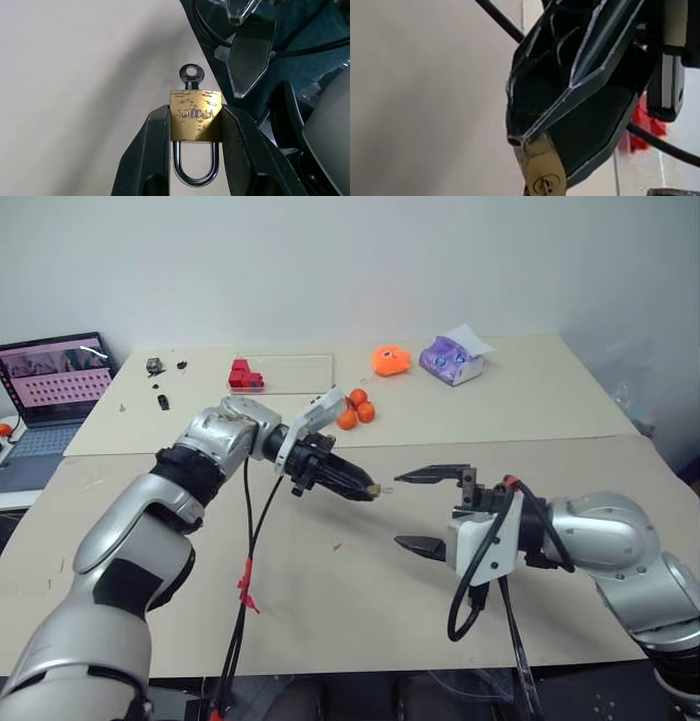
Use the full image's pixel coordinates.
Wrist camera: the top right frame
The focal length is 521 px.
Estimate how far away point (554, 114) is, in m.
0.125
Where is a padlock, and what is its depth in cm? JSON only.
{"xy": [542, 171], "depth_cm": 13.1}
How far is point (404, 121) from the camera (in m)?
0.306
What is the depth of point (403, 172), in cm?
29.3
